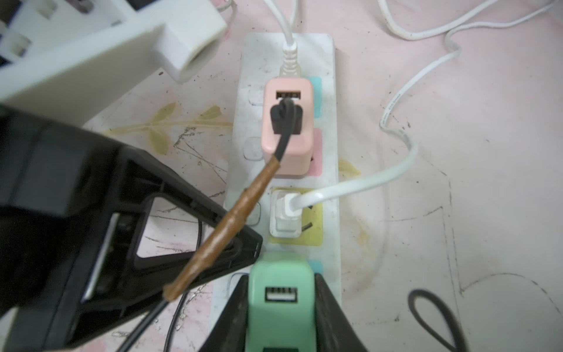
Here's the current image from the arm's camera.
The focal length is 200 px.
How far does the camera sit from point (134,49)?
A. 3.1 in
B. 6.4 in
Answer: A
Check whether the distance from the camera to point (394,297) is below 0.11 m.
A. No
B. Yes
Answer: A
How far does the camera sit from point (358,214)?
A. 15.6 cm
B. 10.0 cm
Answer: A
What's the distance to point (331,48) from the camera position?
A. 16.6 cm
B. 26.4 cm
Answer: A
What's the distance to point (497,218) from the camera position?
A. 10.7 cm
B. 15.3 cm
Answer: B
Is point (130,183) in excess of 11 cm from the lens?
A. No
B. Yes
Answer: A
